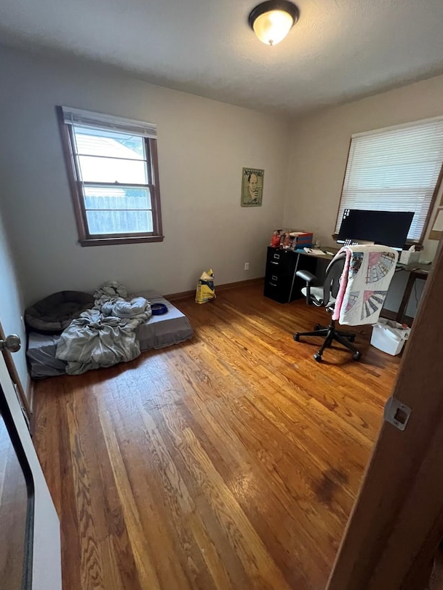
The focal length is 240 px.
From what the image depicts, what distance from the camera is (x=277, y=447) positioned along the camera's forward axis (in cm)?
146

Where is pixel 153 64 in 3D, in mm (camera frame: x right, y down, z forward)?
(-639, -2165, 2295)

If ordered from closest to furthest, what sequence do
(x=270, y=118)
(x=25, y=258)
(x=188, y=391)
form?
(x=188, y=391)
(x=25, y=258)
(x=270, y=118)

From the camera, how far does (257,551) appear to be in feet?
3.38

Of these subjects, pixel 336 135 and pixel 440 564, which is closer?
pixel 440 564

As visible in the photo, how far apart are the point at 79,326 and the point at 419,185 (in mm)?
3809

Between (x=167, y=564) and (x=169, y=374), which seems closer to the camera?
(x=167, y=564)

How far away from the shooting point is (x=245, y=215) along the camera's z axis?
12.8 ft

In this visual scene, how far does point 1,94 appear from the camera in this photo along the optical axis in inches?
82.7

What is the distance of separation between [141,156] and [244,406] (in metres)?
2.93

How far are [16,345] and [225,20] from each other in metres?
2.41

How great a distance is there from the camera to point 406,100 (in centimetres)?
269

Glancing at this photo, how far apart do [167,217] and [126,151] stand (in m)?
0.84

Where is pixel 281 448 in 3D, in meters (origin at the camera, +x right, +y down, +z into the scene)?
(0.35, 0.92, 1.45)

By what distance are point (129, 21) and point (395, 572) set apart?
3014 mm

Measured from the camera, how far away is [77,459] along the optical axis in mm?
1350

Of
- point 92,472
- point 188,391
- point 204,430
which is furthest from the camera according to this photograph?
point 188,391

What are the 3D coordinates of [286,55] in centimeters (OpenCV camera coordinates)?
(56, -206, 212)

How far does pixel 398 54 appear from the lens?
6.94ft

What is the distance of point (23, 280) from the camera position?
2.51m

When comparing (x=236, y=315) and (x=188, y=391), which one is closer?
(x=188, y=391)

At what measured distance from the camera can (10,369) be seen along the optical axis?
1.19 metres

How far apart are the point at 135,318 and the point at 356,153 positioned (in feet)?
11.2
